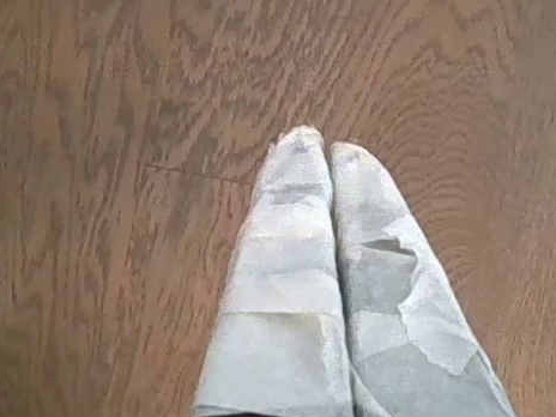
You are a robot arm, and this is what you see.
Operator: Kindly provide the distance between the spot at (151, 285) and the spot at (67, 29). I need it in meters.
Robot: Roughly 0.210m.
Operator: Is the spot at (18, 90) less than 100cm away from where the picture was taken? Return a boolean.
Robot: true
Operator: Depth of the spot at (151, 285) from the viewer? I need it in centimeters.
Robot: About 59.5cm.
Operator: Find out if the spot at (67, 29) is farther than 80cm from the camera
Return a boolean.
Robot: false
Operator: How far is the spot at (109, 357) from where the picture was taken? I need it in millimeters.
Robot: It's about 593mm away.
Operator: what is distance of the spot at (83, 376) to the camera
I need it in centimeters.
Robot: Its depth is about 59.1cm.
